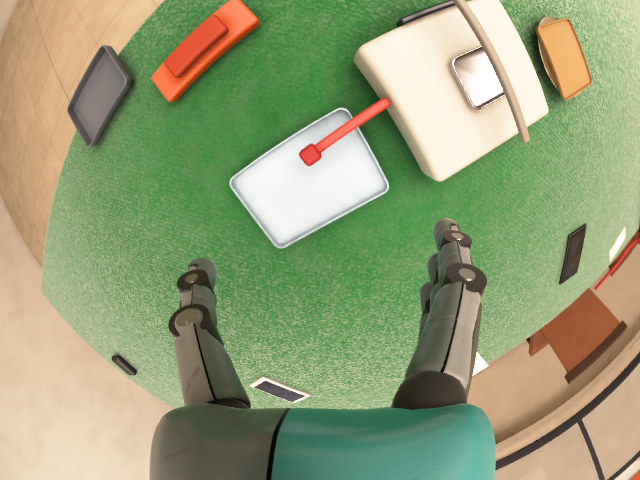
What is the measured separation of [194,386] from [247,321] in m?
0.368

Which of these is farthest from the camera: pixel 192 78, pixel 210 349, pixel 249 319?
pixel 249 319

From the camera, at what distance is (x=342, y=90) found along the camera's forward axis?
0.227 meters

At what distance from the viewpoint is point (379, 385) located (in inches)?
19.86

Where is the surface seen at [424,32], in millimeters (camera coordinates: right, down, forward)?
(98, -194, 152)

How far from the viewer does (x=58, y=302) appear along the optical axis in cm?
44.2

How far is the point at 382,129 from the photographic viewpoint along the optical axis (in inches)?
9.72

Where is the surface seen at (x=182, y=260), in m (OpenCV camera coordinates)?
(-0.215, 0.032, 0.336)

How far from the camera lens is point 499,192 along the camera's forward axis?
275 millimetres

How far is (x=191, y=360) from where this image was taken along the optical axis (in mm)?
61

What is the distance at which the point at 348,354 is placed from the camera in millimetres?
435

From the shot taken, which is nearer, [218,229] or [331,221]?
[331,221]

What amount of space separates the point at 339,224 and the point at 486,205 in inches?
8.46

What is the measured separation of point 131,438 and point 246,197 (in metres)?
3.103

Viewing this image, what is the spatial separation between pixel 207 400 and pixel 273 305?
333 mm

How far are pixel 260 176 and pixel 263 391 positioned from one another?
1.706 ft

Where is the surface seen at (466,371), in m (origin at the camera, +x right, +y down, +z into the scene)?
(0.031, 0.028, 0.039)

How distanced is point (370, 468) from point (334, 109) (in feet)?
0.910

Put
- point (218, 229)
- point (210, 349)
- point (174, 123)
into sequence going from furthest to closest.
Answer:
1. point (218, 229)
2. point (174, 123)
3. point (210, 349)

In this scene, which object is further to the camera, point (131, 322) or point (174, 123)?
point (131, 322)

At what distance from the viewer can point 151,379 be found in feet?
1.894

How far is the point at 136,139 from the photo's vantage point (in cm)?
24.5
